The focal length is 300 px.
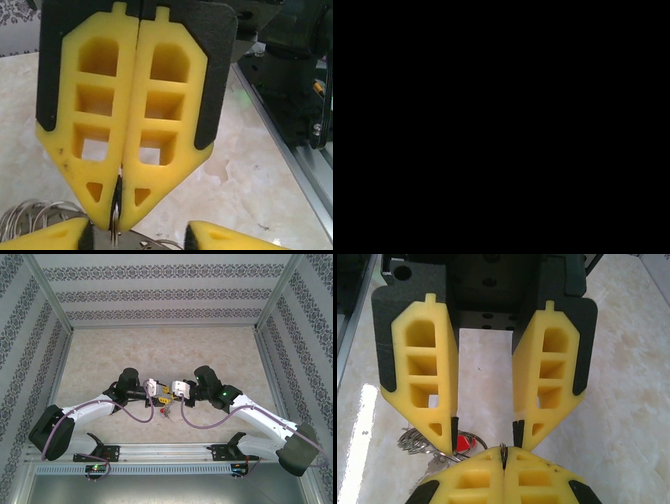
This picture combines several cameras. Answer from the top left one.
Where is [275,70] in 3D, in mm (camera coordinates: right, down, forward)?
(133, -67, 382)

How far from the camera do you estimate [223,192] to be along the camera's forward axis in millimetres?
309

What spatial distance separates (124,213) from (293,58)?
0.34 metres

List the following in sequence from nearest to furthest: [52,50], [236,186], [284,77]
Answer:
[52,50]
[236,186]
[284,77]

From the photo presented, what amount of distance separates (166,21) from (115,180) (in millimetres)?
47

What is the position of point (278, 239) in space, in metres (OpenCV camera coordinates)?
(0.097, 0.100, 0.269)

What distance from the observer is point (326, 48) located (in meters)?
0.33

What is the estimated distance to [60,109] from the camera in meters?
0.08

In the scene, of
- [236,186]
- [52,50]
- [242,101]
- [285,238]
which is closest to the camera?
[52,50]

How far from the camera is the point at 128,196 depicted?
8.7cm

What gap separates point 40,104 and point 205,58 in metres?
0.05

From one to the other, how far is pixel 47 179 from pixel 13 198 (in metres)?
0.04

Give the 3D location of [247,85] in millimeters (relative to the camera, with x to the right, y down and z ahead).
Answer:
(115, -56, 439)

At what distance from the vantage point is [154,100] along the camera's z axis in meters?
0.09

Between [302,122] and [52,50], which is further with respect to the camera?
[302,122]

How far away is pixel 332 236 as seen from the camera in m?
0.27

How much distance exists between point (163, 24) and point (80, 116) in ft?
0.11

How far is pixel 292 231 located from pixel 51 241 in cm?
25.3

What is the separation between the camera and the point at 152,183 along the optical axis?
0.09m

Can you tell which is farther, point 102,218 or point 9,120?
point 9,120

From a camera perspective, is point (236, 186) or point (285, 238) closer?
point (285, 238)

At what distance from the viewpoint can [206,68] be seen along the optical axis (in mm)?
85

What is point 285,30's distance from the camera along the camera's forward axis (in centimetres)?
32.7
